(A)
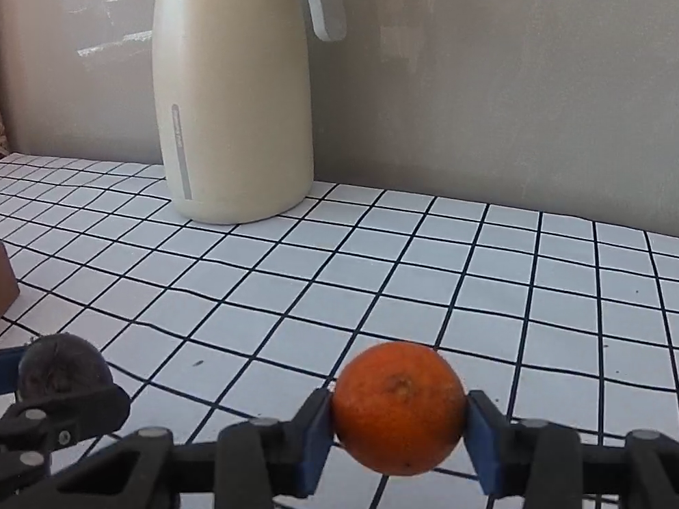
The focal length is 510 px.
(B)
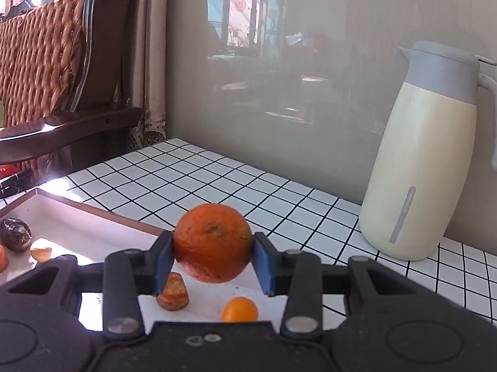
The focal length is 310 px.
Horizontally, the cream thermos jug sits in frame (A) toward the left.
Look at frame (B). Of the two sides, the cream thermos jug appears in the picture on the right.
